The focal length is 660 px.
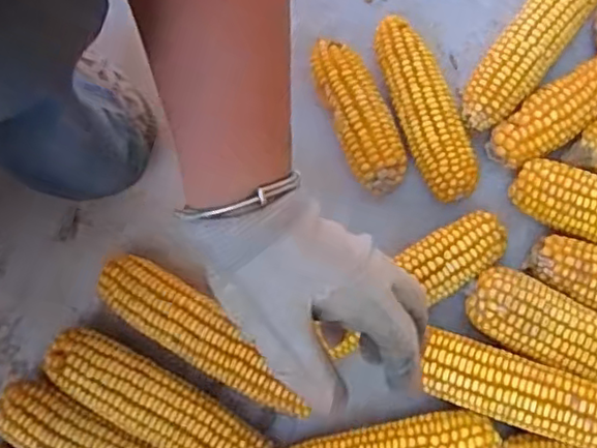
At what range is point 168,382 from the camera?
47.2cm

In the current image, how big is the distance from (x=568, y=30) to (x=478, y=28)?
0.074 m

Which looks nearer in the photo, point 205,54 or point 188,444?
point 205,54

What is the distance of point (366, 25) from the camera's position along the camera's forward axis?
0.542m

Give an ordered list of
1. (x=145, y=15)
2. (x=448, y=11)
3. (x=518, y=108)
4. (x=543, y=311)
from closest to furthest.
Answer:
(x=145, y=15) → (x=543, y=311) → (x=518, y=108) → (x=448, y=11)

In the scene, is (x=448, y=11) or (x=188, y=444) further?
(x=448, y=11)

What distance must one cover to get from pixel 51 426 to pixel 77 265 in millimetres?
126

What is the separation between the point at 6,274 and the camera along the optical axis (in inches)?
21.81

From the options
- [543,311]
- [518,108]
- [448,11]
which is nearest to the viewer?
[543,311]

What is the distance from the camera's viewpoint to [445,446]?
0.415 metres

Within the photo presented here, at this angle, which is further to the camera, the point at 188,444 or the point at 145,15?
the point at 188,444

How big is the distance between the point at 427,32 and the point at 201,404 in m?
0.328

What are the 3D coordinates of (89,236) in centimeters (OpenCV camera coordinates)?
(-15.9, 1.0, 55.1)

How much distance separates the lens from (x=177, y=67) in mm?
329

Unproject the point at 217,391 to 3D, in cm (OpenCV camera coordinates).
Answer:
(-5.5, 12.0, 48.8)

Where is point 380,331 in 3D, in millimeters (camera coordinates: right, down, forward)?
(43, 55, 338)

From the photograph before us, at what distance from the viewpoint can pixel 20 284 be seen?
21.67 inches

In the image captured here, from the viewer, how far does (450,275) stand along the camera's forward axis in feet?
1.457

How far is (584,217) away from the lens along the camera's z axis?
1.418ft

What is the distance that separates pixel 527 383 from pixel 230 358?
0.649 ft

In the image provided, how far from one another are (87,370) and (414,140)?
276mm

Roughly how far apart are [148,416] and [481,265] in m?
0.245

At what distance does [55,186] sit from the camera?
492 millimetres
